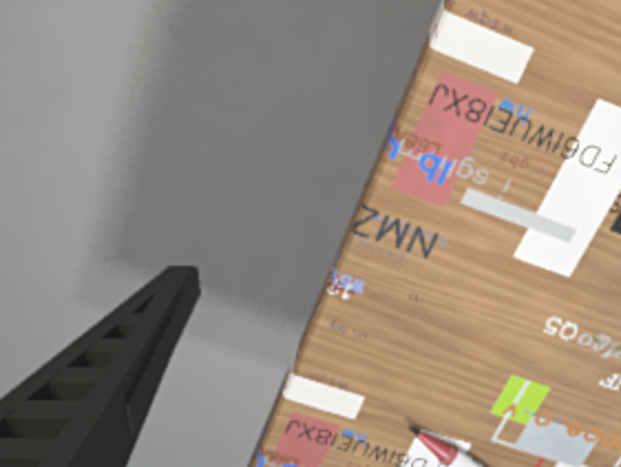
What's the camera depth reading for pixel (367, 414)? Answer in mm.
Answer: 426 millimetres
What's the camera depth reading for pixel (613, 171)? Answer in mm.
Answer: 337 millimetres
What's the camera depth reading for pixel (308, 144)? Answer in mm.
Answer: 1024 millimetres
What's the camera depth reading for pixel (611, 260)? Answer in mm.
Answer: 359 millimetres
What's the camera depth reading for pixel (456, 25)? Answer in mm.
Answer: 316 millimetres
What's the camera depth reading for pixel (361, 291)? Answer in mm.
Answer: 387 millimetres
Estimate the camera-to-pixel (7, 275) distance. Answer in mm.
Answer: 1191 millimetres
